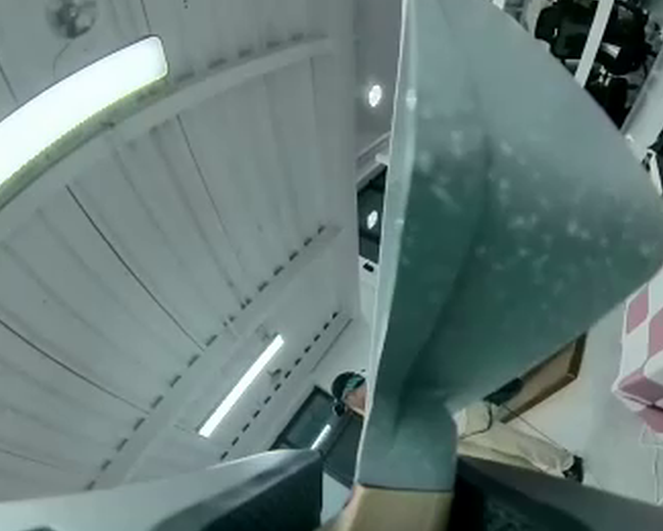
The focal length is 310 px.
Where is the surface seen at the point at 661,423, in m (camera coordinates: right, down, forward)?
(0.528, 0.243, 0.285)

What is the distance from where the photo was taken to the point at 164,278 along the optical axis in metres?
2.036

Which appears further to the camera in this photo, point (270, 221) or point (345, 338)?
point (345, 338)

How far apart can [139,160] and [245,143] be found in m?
0.763

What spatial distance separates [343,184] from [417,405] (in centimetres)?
317.6

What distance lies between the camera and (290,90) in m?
2.233

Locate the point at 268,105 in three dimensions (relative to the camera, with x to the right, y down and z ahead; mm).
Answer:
(-470, -1144, 2149)

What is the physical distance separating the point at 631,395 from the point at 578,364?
91.15 inches

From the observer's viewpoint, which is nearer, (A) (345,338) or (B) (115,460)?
(B) (115,460)

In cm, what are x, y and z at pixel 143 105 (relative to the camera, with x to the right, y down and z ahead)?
(-96.5, -82.2, 143.7)

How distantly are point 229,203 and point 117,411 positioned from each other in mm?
1754

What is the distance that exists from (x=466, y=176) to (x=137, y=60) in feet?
5.137

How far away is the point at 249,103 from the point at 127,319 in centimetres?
162.2

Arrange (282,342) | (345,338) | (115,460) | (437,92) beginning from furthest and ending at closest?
1. (345,338)
2. (282,342)
3. (115,460)
4. (437,92)

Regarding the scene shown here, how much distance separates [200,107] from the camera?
175.9 centimetres

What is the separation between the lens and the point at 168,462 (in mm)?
2612

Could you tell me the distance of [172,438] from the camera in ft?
8.464

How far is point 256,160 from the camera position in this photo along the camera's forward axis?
7.529 ft

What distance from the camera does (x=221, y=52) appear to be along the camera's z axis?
1681 mm

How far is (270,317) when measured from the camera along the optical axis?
321.3 centimetres

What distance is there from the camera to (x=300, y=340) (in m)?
4.013

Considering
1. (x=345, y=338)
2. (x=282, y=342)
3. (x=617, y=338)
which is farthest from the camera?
(x=345, y=338)
